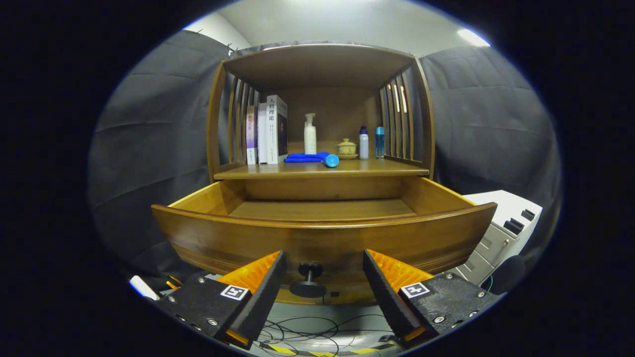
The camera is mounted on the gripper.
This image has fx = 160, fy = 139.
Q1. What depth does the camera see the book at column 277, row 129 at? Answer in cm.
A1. Depth: 46.8 centimeters.

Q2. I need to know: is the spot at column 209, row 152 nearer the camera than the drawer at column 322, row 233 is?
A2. No.

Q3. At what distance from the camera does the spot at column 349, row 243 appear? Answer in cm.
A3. I'd estimate 13.9 centimeters.

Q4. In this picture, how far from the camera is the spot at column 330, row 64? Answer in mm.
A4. The spot at column 330, row 64 sits about 361 millimeters away.

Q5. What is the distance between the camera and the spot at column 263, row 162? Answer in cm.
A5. Depth: 51.4 centimeters.

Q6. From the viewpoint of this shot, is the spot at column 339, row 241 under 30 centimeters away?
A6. Yes.

